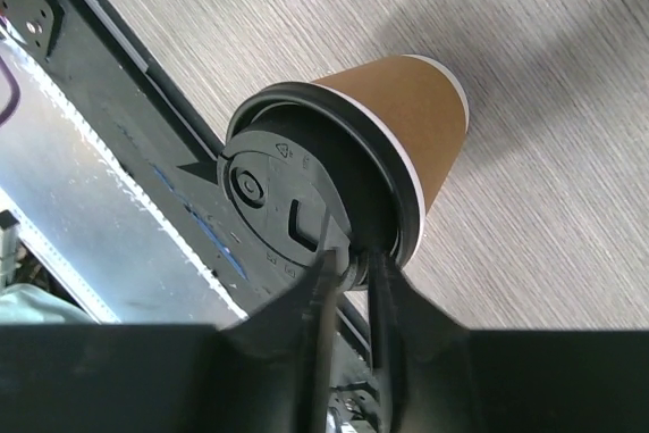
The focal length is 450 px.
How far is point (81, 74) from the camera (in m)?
0.39
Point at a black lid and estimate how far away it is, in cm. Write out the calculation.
Pixel: (304, 184)
Edges: (262, 112), (361, 284)
Size in pixels = sqrt((361 - 262)^2 + (284 - 112)^2) = 198 px
Real size: about 7.2 cm
Distance = focal length * real size / size in pixels = 450 * 7.2 / 198 = 16.4 cm
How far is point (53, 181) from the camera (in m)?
0.55
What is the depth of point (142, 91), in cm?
36.1
